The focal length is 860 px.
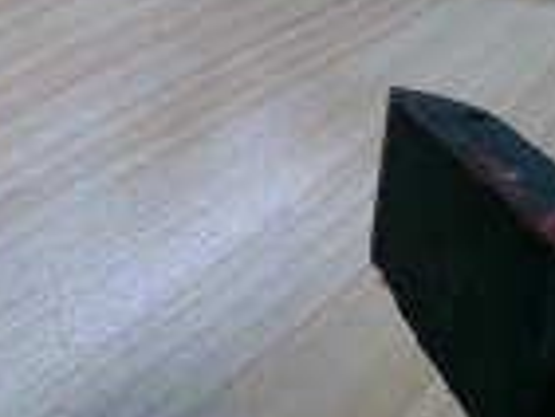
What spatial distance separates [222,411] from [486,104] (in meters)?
0.093

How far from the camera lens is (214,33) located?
7.36 inches

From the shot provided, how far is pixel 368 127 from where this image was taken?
0.586 ft

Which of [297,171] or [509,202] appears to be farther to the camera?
[297,171]

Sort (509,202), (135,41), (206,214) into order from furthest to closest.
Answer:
(135,41) → (206,214) → (509,202)

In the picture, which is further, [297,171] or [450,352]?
[297,171]

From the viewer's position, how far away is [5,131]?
0.514ft

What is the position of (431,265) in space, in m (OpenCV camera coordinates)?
(0.015, 0.006, 0.095)

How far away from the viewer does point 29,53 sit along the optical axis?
0.171 m

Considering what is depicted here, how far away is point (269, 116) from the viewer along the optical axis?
17.5cm

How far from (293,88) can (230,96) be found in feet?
0.046

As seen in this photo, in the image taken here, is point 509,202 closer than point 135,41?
Yes

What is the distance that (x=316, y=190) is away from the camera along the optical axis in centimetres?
16.5

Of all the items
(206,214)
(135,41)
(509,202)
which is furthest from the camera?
(135,41)

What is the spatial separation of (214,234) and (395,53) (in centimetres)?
6.8

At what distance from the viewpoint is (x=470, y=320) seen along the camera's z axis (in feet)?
0.289

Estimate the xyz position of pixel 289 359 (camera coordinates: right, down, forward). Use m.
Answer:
(0.001, 0.024, 0.142)

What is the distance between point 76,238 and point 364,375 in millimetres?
51

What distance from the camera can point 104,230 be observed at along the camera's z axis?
0.488 feet

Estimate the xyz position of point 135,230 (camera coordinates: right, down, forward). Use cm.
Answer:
(-2.5, 0.4, 15.0)

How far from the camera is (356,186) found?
16.8cm

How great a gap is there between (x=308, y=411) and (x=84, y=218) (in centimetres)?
4.9
